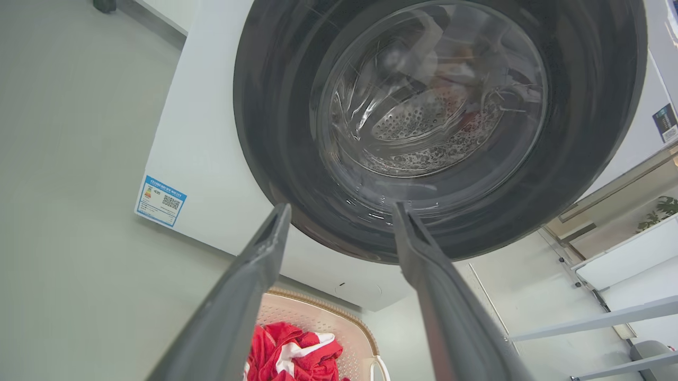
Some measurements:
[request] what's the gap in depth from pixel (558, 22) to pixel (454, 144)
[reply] by 16.3 centimeters
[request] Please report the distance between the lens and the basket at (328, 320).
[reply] 51.4 centimeters.
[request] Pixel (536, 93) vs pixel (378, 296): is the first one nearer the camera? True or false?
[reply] true
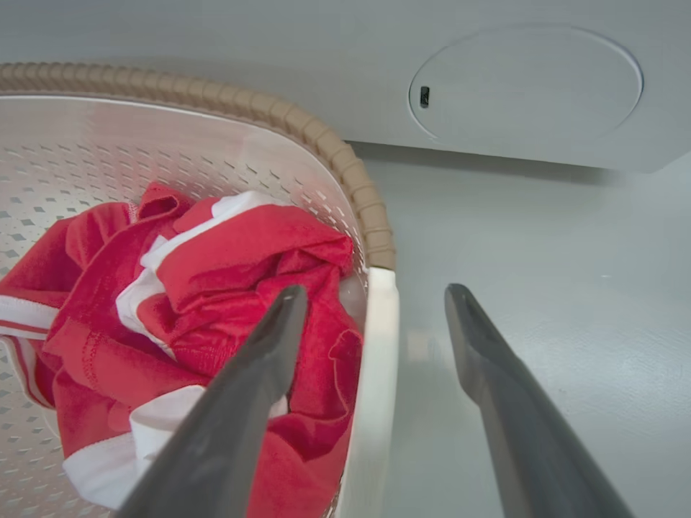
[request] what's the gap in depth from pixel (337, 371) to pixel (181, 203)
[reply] by 5.8 centimeters
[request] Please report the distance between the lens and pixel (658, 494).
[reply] 17.7 centimeters.
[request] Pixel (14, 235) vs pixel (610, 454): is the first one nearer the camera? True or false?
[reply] false
